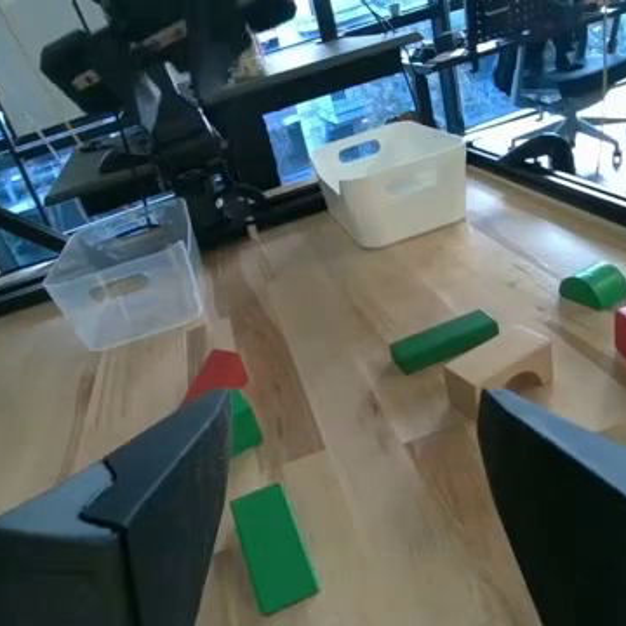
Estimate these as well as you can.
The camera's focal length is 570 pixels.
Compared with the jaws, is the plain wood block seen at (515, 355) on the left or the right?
Right.
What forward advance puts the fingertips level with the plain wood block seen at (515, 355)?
21.5 centimetres.
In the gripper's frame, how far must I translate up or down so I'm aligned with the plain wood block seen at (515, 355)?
8.7 centimetres down.
